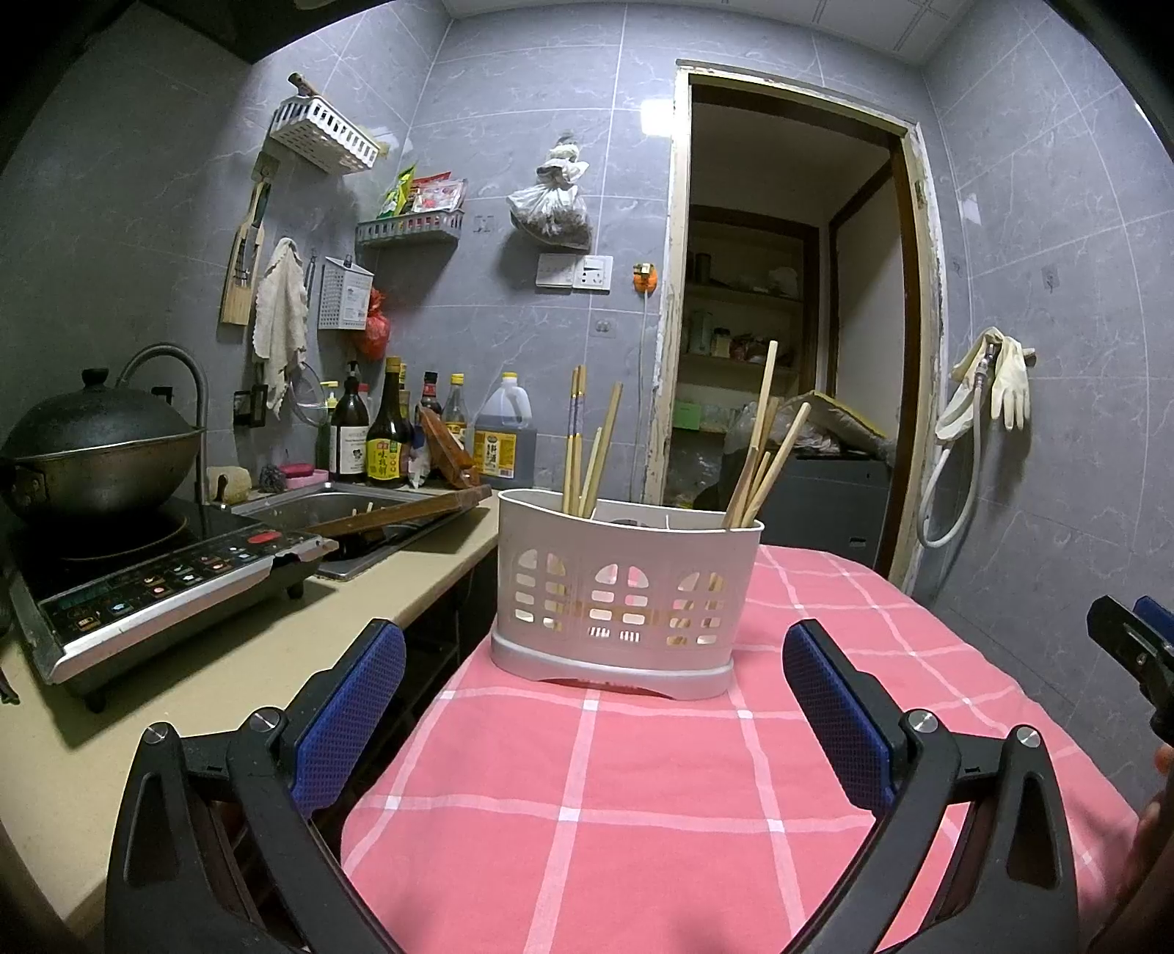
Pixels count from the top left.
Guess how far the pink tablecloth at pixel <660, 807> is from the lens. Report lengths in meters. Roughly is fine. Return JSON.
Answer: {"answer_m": 0.19}
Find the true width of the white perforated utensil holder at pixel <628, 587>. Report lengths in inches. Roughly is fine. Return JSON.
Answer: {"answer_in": 7}
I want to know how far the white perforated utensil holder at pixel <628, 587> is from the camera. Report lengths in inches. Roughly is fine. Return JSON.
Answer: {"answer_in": 11}
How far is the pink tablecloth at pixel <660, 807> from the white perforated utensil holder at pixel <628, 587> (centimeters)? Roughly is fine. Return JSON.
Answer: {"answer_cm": 14}
